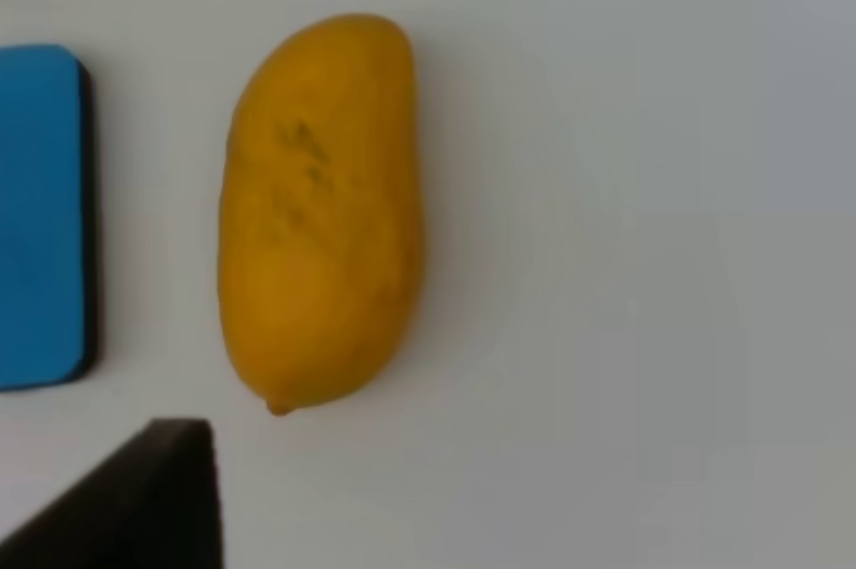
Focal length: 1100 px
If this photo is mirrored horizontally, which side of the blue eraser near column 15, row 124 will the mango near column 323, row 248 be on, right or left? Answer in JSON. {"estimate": "left"}
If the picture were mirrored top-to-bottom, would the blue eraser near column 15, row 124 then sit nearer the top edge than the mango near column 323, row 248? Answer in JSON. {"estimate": "no"}
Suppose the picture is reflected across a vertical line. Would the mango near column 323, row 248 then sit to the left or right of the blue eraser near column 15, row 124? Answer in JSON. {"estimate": "left"}
